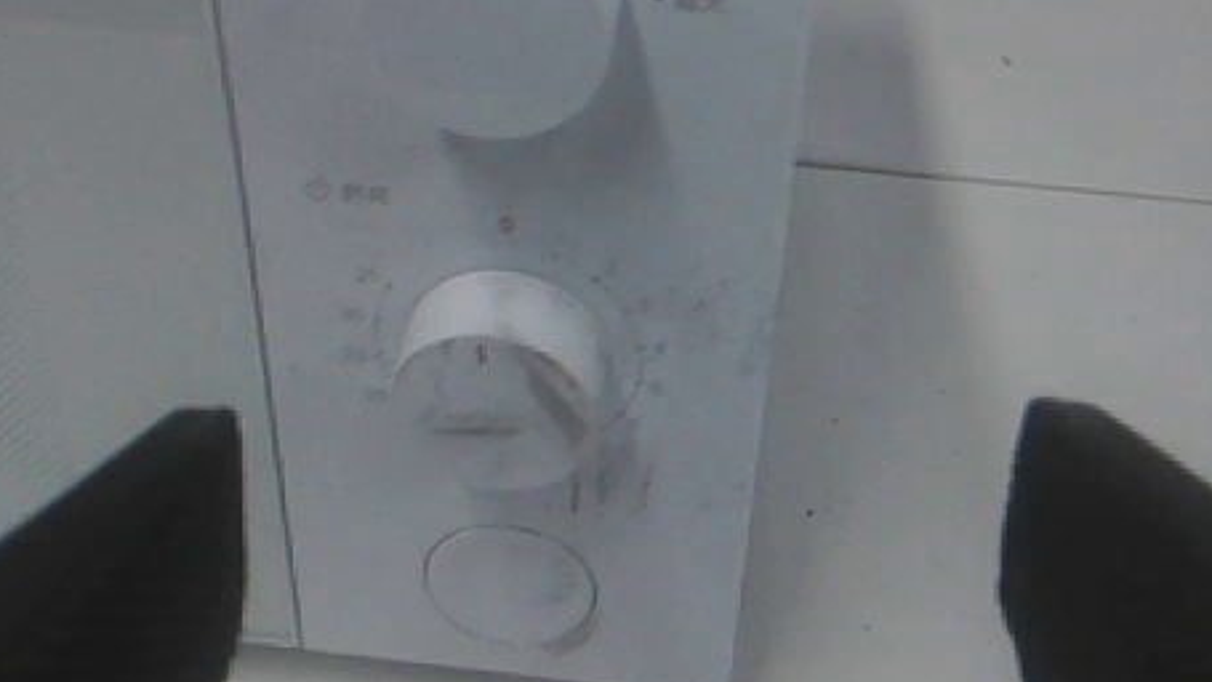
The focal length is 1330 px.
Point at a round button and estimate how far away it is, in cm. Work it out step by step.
Position in the image: (512, 584)
Endpoints: (424, 586), (592, 586)
Apparent span = 592 - 424 = 168 px
Real span: about 3.5 cm
Depth = focal length * real span / apparent span = 1330 * 3.5 / 168 = 27.7 cm
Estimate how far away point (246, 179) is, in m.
0.229
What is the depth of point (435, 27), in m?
0.189
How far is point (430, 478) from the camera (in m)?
0.261
